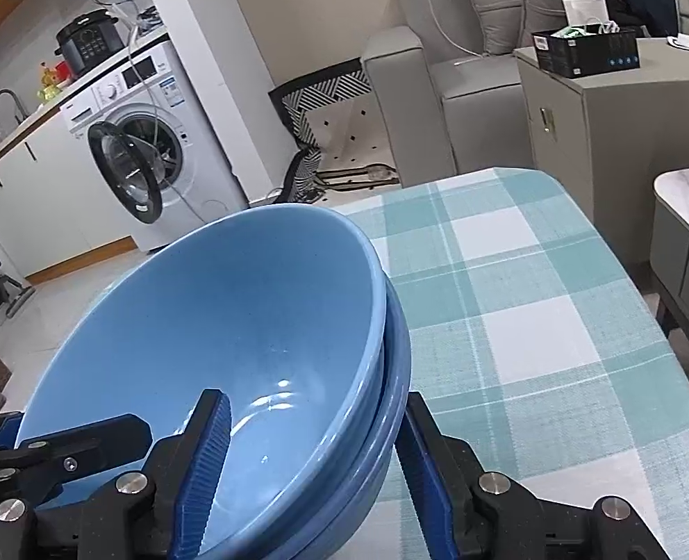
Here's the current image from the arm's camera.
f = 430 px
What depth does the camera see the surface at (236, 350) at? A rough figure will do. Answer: 8in.
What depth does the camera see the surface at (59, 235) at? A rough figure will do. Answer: 80in.
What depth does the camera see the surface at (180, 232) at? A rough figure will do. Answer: 71in.
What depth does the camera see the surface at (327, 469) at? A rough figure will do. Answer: 3in.
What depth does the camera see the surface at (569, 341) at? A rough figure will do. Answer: 11in.
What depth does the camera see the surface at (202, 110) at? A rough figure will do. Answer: 60in.
